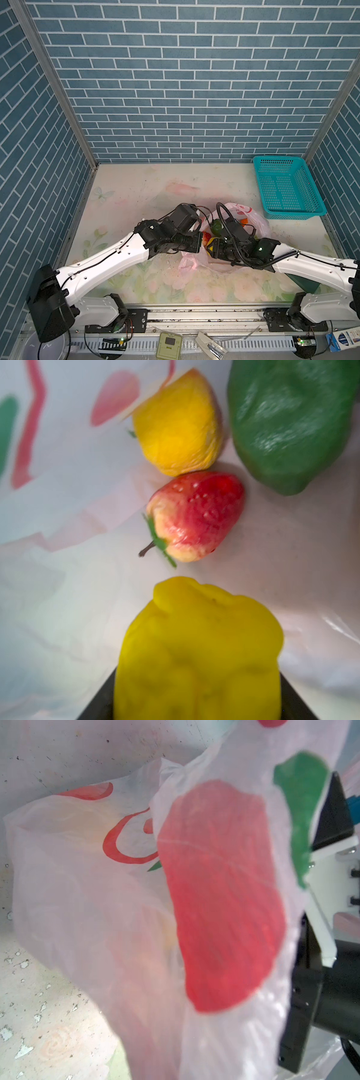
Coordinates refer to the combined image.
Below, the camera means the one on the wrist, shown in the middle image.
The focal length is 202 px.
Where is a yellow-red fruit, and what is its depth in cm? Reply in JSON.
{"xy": [177, 425], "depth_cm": 12.2}
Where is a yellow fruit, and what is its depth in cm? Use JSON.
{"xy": [199, 650], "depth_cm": 6.7}
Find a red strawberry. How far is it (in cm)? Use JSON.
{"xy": [196, 516], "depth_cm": 13.2}
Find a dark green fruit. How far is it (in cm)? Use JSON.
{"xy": [288, 422], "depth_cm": 9.4}
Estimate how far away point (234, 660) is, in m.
0.066
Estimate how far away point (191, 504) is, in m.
0.133
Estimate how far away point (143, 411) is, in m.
0.128
